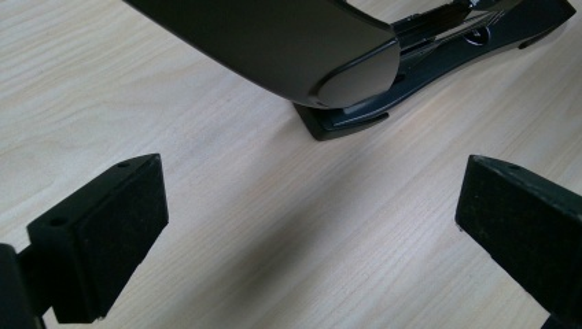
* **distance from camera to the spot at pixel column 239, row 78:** 18.9 centimeters
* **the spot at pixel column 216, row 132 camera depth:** 17.6 centimeters
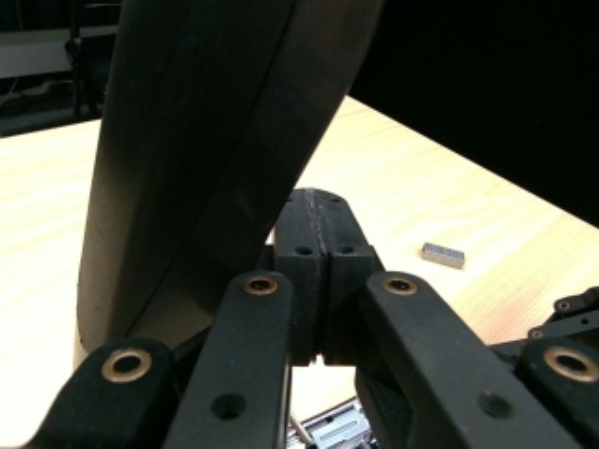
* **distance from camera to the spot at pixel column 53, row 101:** 181.5 centimeters
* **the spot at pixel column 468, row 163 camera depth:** 51.4 centimeters
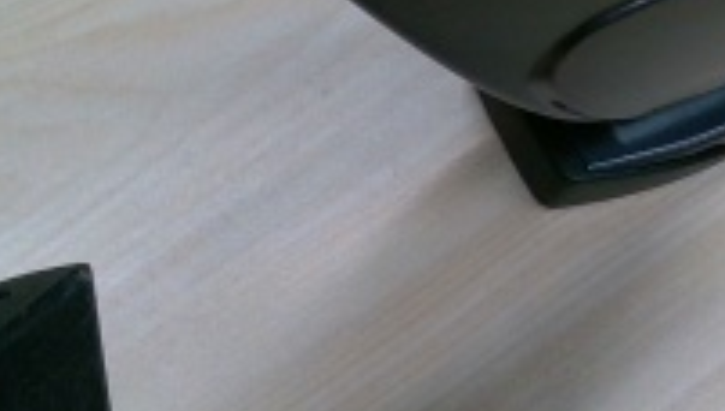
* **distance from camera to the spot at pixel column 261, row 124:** 19.2 centimeters
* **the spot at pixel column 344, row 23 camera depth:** 20.4 centimeters
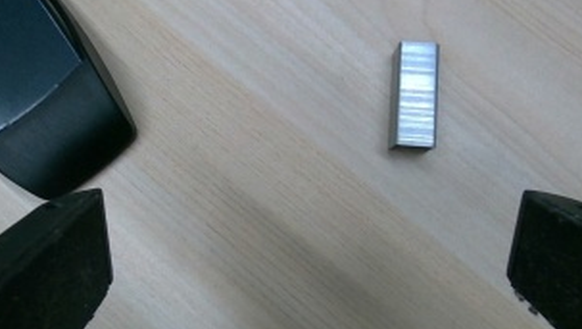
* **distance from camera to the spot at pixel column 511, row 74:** 14.5 centimeters
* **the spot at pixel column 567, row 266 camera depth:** 7.4 centimeters
